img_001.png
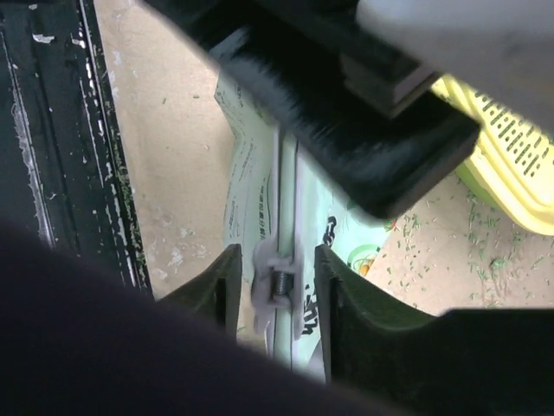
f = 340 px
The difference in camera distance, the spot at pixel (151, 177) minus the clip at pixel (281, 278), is 17.1 centimetres.
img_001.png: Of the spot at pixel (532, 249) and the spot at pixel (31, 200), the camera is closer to the spot at pixel (31, 200).
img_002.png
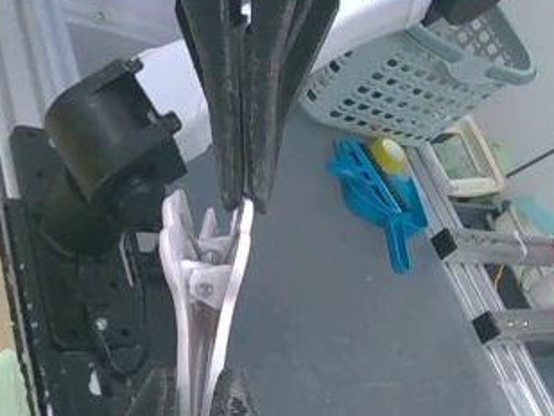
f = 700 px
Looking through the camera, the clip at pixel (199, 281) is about 16.6 centimetres away.
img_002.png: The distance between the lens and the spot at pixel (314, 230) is 72.1 centimetres.
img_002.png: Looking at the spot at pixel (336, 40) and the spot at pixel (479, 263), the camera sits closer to the spot at pixel (336, 40).
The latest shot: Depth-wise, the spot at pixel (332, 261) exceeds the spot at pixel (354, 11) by 26.4 centimetres.
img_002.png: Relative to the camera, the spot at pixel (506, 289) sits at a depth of 92.0 centimetres.
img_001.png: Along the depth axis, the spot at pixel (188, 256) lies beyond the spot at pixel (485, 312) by 29.4 centimetres.
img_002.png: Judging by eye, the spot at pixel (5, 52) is 61.4 centimetres from the camera.
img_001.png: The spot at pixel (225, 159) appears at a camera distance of 32.9 centimetres.
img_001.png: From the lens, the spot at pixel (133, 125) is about 31.2 centimetres away.
